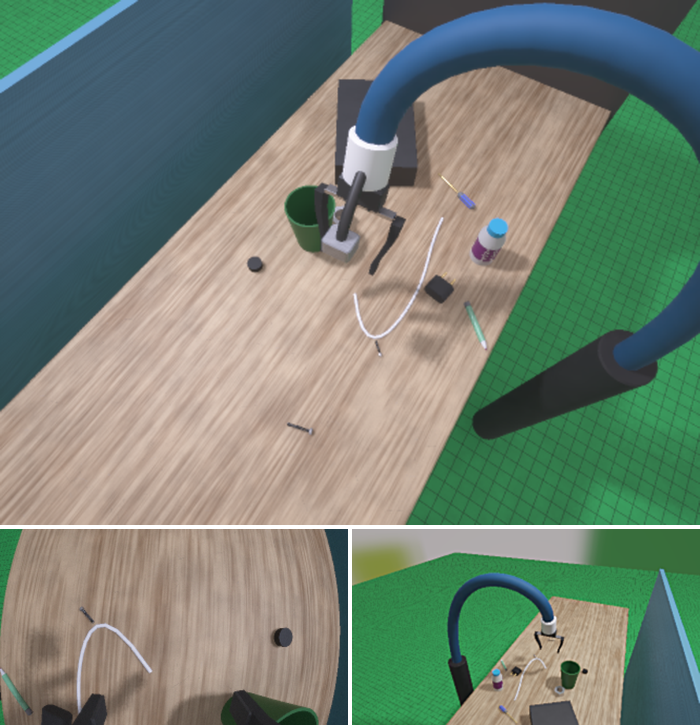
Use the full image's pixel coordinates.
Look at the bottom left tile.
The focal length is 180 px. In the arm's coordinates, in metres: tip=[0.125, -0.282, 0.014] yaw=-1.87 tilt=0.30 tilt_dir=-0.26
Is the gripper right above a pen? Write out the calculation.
Pen: at (16, 692)
Where the gripper would land: (162, 670)
Offset right in the image ≈ -0.206 m
Offset up in the image ≈ -0.047 m
Image right, in the arm's axes = (cos(yaw), sin(yaw)) = (cos(-1.87), sin(-1.87)) = (-0.295, -0.956)
Image up, in the arm's axes = (-sin(yaw), cos(yaw)) = (0.956, -0.295)
Move = offset right × image right + offset up × image up = -0.206 × (-0.295, -0.956) + (-0.047) × (0.956, -0.295) = (0.016, 0.211) m
New position = tip + move = (0.125, -0.282) + (0.016, 0.211) = (0.141, -0.071) m
Length of the move = √(0.016² + 0.211²) = 0.212 m
Lined up (within 0.02 m)? 0.212 ≥ 0.02, so no
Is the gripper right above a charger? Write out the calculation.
Charger: at (55, 720)
Where the gripper would land: (162, 670)
Offset right in the image ≈ -0.129 m
Offset up in the image ≈ -0.065 m
Image right, in the arm's axes = (cos(yaw), sin(yaw)) = (cos(-1.87), sin(-1.87)) = (-0.295, -0.956)
Image up, in the arm's axes = (-sin(yaw), cos(yaw)) = (0.956, -0.295)
Move = offset right × image right + offset up × image up = -0.129 × (-0.295, -0.956) + (-0.065) × (0.956, -0.295) = (-0.024, 0.142) m
New position = tip + move = (0.125, -0.282) + (-0.024, 0.142) = (0.101, -0.140) m
Length of the move = √((-0.024)² + 0.142²) = 0.144 m
Lined up (within 0.02 m)? 0.144 ≥ 0.02, so no
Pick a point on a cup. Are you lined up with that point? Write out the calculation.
Cup: at (278, 711)
Where the gripper would land: (162, 670)
Offset right in the image ≈ 0.091 m
Offset up in the image ≈ -0.025 m
Image right, in the arm's axes = (cos(yaw), sin(yaw)) = (cos(-1.87), sin(-1.87)) = (-0.295, -0.956)
Image up, in the arm's axes = (-sin(yaw), cos(yaw)) = (0.956, -0.295)
Move = offset right × image right + offset up × image up = 0.091 × (-0.295, -0.956) + (-0.025) × (0.956, -0.295) = (-0.051, -0.080) m
New position = tip + move = (0.125, -0.282) + (-0.051, -0.080) = (0.074, -0.362) m
Length of the move = √((-0.051)² + (-0.080)²) = 0.095 m
Lined up (within 0.02 m)? 0.095 ≥ 0.02, so no
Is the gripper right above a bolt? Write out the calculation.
Bolt: at (86, 615)
Where the gripper would land: (162, 670)
Offset right in the image ≈ -0.090 m
Offset up in the image ≈ 0.063 m
Image right, in the arm's axes = (cos(yaw), sin(yaw)) = (cos(-1.87), sin(-1.87)) = (-0.295, -0.956)
Image up, in the arm's axes = (-sin(yaw), cos(yaw)) = (0.956, -0.295)
Move = offset right × image right + offset up × image up = -0.090 × (-0.295, -0.956) + 0.063 × (0.956, -0.295) = (0.087, 0.067) m
New position = tip + move = (0.125, -0.282) + (0.087, 0.067) = (0.212, -0.215) m
Length of the move = √(0.087² + 0.067²) = 0.110 m
Lined up (within 0.02 m)? 0.110 ≥ 0.02, so no
